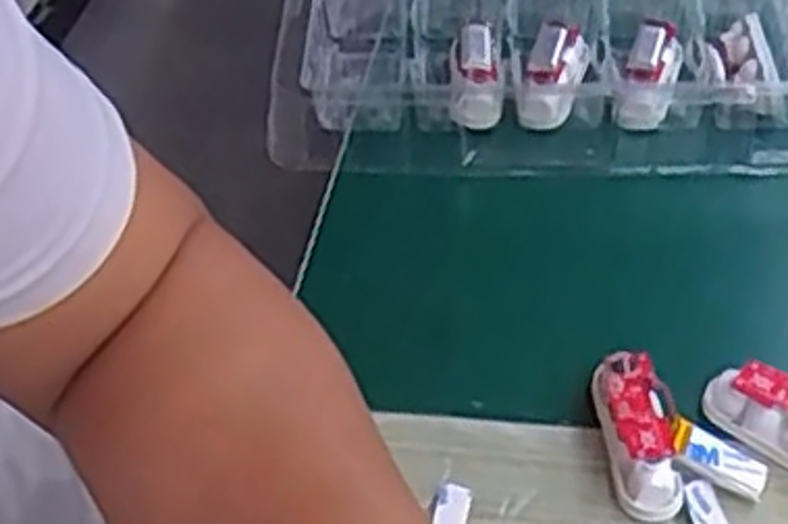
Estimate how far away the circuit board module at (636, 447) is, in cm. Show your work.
Edge pixels: (620, 351), (661, 522)
Physical size ≈ 5.8 cm
Size in the image = √((661 - 620)² + (522 - 351)²) = 176 px
Focal length ≈ 1200 px
Distance from the camera = focal length · physical size / size in the image = 1200 · 5.8 / 176 = 39.5 cm
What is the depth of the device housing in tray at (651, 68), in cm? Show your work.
Edge pixels: (664, 19), (632, 131)
Physical size ≈ 5.1 cm
Size in the image = √((664 - 632)² + (131 - 19)²) = 116 px
Distance from the camera = focal length · physical size / size in the image = 1200 · 5.1 / 116 = 52.8 cm
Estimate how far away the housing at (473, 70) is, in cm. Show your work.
Edge pixels: (475, 22), (476, 131)
Physical size ≈ 4.7 cm
Size in the image = √((476 - 475)² + (131 - 22)²) = 109 px
Distance from the camera = focal length · physical size / size in the image = 1200 · 4.7 / 109 = 51.7 cm
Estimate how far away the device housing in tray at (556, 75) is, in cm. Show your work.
Edge pixels: (569, 24), (530, 130)
Physical size ≈ 5.1 cm
Size in the image = √((569 - 530)² + (130 - 24)²) = 113 px
Distance from the camera = focal length · physical size / size in the image = 1200 · 5.1 / 113 = 54.2 cm
